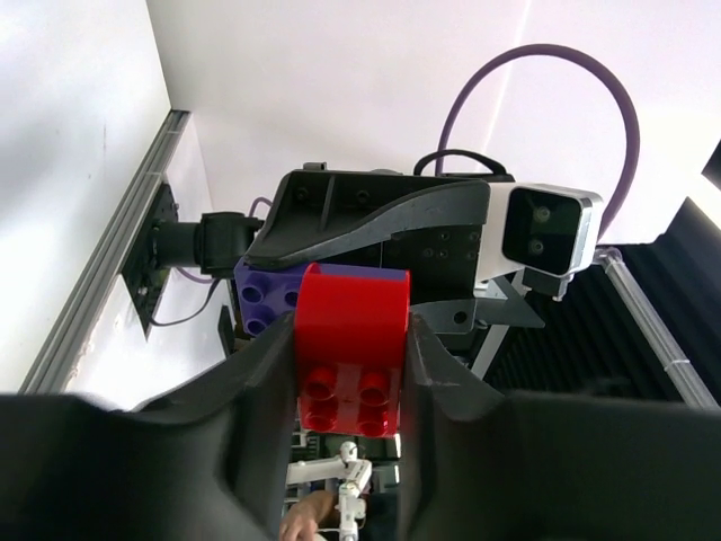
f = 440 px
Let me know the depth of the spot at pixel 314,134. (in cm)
~80.2 centimetres
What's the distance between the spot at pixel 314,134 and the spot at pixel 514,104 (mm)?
~355 millimetres
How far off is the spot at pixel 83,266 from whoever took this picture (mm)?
~438 millimetres
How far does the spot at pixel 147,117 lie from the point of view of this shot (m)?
~0.594 metres
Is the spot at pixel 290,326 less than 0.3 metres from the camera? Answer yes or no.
Yes
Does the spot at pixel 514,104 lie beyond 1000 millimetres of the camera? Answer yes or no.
No
